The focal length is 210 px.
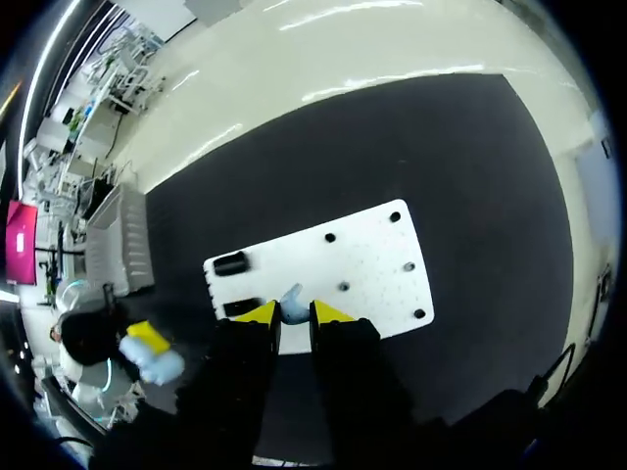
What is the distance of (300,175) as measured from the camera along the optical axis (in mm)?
271

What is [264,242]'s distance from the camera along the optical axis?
10.84 inches

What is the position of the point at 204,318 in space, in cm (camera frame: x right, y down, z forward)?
(-16.2, 15.1, 29.5)

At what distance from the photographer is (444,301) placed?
20.1 centimetres

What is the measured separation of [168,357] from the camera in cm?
12.6

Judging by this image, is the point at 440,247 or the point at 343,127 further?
the point at 343,127

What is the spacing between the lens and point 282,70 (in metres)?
1.27

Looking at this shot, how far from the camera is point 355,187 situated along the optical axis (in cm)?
24.9

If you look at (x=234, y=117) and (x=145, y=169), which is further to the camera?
(x=145, y=169)

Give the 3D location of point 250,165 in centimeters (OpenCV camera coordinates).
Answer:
(-7.7, -9.4, 29.6)

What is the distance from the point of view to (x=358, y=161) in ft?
0.82

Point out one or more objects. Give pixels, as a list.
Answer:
- small pale blue earbud [293,303]

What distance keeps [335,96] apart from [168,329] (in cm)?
52.2

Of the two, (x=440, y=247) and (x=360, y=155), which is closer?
(x=440, y=247)

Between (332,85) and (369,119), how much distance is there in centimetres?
119.1

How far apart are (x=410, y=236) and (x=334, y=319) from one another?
171mm

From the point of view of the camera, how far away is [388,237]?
226mm

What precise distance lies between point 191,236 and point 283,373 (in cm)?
26.4
